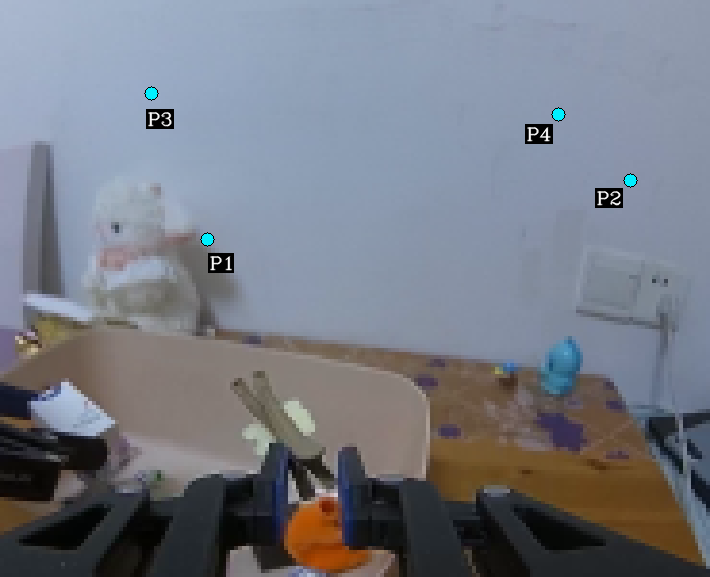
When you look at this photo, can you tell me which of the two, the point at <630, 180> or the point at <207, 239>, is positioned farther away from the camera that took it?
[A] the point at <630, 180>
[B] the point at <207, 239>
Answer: [B] the point at <207, 239>
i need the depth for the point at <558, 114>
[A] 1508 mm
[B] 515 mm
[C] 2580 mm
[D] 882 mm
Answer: [B] 515 mm
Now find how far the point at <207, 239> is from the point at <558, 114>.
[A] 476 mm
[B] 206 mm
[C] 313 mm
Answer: [A] 476 mm
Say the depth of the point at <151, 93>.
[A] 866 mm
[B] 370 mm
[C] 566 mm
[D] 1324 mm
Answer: [C] 566 mm
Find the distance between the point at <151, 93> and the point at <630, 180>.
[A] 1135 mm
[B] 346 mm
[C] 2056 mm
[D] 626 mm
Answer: [D] 626 mm
